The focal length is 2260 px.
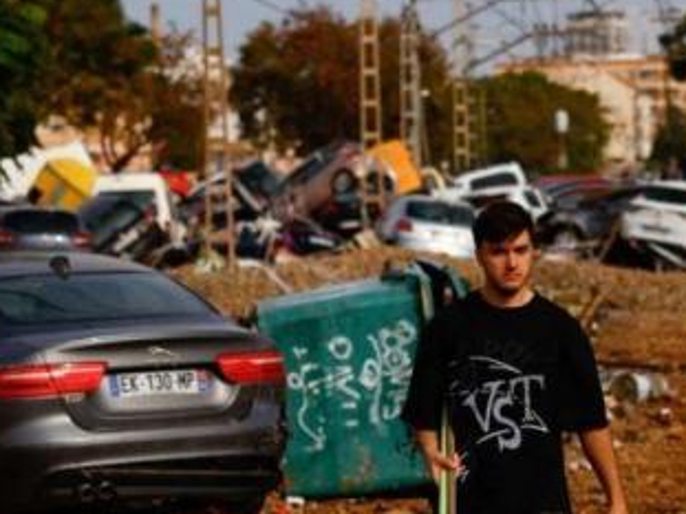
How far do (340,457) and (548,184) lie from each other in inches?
2324

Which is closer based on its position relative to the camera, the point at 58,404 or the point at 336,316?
the point at 58,404

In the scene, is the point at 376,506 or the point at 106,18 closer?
the point at 376,506

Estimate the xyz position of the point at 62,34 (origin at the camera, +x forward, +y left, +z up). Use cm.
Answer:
(7506, 926, 735)

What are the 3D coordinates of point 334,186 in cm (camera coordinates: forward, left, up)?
(5347, 21, 166)

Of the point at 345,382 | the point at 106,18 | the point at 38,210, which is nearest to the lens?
the point at 345,382

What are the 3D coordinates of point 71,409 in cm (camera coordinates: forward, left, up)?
(1094, 131, -74)

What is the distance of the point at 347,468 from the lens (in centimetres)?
1325

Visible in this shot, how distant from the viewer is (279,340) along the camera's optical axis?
13.4 m

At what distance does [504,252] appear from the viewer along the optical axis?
6.29 m

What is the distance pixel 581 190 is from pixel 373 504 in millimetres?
44645

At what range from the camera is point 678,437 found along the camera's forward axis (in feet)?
57.4

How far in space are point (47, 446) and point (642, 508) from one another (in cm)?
419

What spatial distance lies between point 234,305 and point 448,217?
13.3 m

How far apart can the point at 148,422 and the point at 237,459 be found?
1.84ft

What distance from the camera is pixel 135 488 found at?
11145mm

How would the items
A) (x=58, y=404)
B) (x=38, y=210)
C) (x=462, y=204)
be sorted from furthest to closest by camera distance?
(x=462, y=204)
(x=38, y=210)
(x=58, y=404)

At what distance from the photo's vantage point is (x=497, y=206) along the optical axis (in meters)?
6.39

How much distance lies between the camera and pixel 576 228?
160 feet

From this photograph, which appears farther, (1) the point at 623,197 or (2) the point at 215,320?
(1) the point at 623,197

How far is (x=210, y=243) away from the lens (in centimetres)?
4208

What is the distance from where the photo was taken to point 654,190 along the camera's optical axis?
146ft

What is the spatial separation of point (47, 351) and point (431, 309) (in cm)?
318
